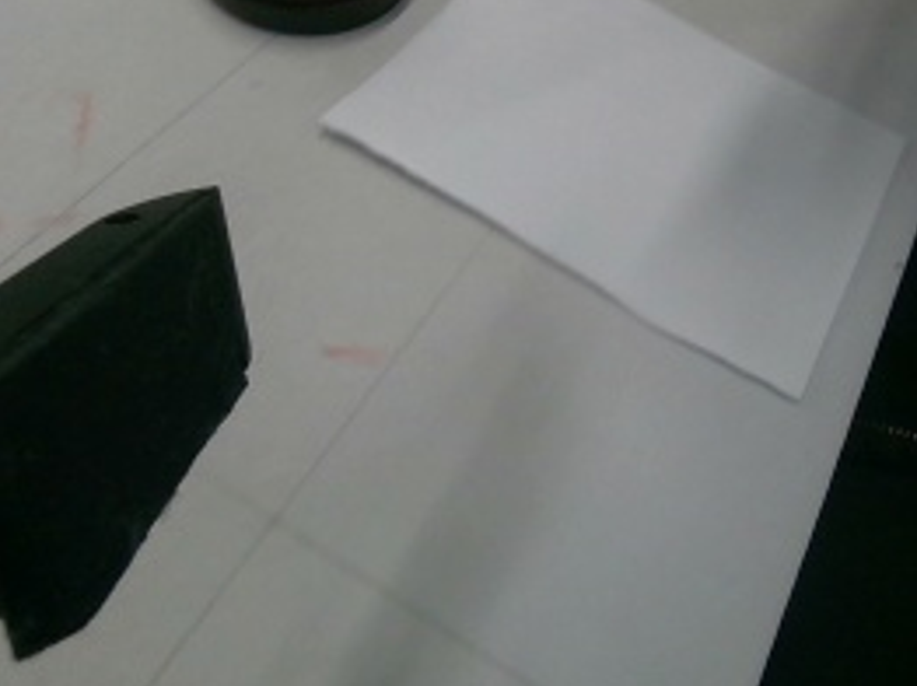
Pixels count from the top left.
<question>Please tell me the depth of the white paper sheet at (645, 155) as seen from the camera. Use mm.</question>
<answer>231 mm.</answer>
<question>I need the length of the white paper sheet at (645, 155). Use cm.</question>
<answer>14.9 cm.</answer>
